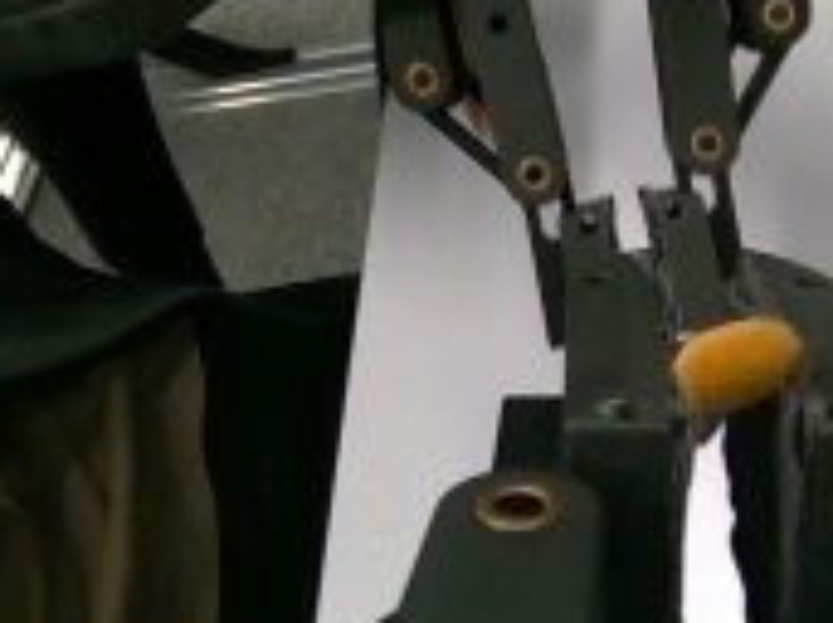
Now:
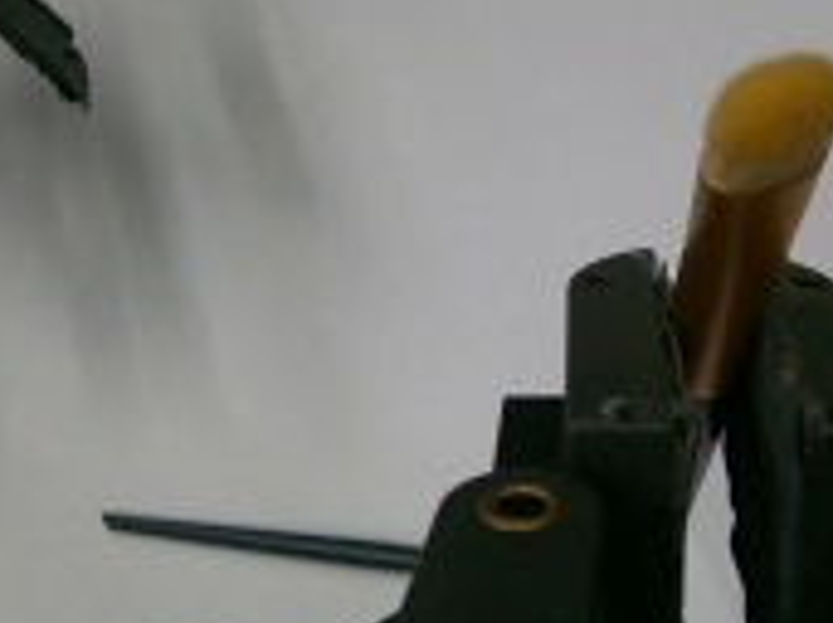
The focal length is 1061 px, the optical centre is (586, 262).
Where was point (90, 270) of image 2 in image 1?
[743, 184]
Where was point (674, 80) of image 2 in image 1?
out of view
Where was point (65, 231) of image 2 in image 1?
hidden
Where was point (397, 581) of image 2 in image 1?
out of view
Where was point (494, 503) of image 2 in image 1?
on the gripper
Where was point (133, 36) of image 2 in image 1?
out of view
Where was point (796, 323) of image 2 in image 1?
on the gripper
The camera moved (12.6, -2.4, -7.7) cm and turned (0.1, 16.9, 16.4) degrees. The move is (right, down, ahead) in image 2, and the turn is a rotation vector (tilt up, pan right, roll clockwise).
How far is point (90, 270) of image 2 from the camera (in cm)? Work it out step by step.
Same point in image 1: (743, 184)
Lens distortion: small
Corrected for the turn = (743, 184) rotated by (-0.1, -16.9, -16.4) degrees = (404, 189)
Disparity in x = 404 − 90 = 314 px
Pixels from centre = 404 − 586 = -182 px
Depth = (focal length × move right − pixels from centre × move ahead) / disparity = (1061 × 12.6 − (-182) × (-7.7)) / 314 = (13368.6 − 1401.4) / 314 = 11967.2 / 314 = 38.1 cm
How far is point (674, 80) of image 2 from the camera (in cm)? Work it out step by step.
Same point in image 1: out of view, so can't triangulate
Depth by eye ≈ 38.5 cm
